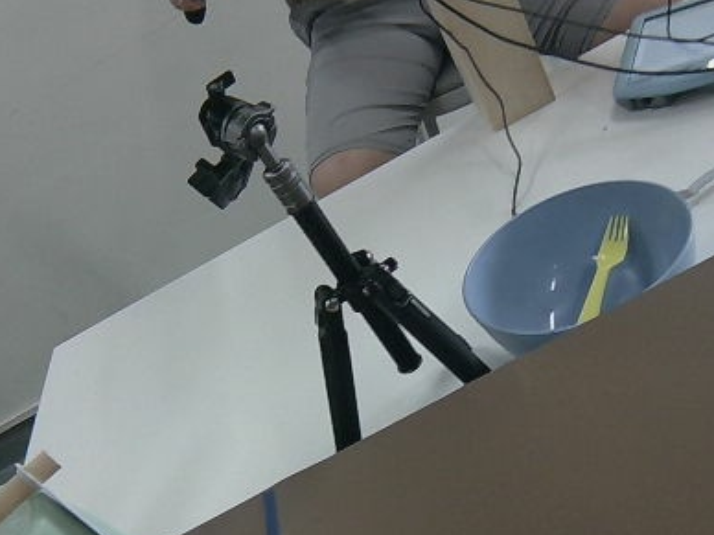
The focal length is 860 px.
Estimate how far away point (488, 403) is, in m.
0.599
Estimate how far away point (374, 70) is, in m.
1.338
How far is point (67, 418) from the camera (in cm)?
108.8
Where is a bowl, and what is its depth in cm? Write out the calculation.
Pixel: (529, 280)
Edges: (468, 310), (684, 202)
Apparent size = √((684 - 468)² + (310 - 202)²) = 241 px
Actual size ≈ 19.2 cm
Depth = focal length · actual size / apparent size = 860 · 19.2 / 241 = 68.5 cm
